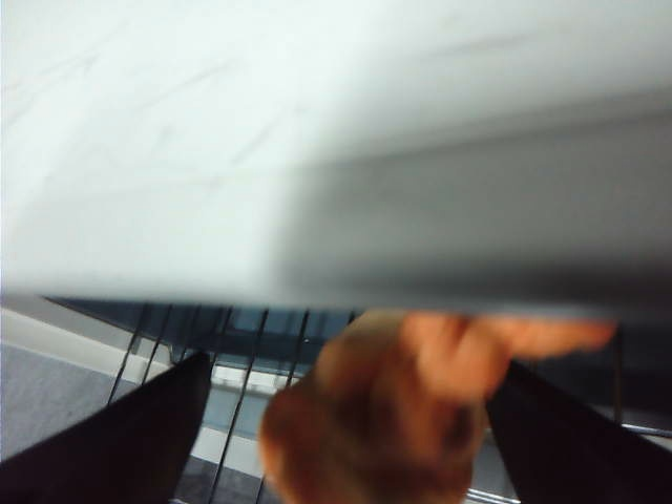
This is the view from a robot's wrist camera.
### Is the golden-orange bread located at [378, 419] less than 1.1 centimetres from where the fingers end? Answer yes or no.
No

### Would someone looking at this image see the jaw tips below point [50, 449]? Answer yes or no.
No

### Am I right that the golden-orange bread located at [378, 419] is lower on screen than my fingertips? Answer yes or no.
Yes

